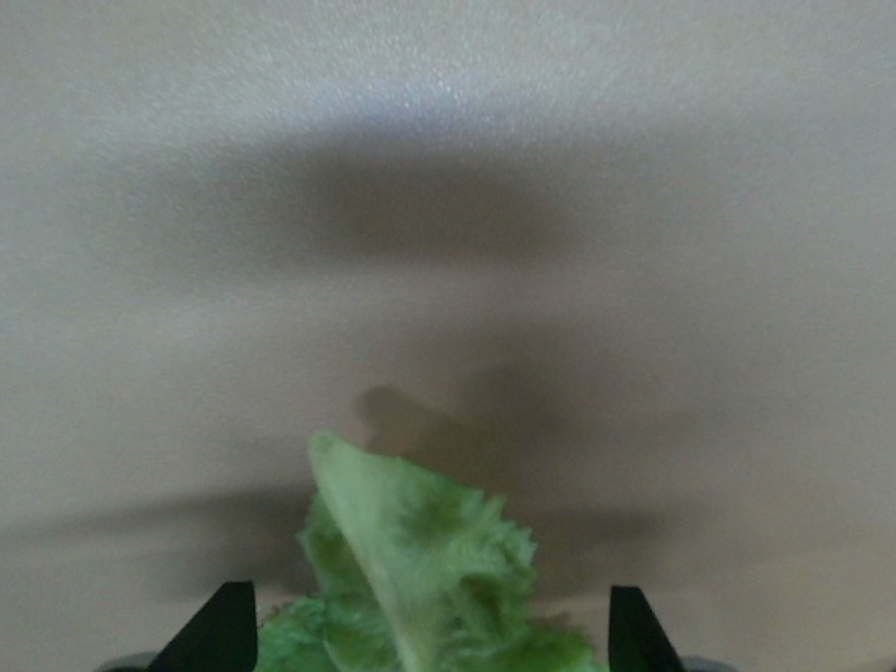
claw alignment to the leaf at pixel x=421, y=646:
Left by 3 mm / down by 3 mm
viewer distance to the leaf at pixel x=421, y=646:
147 mm
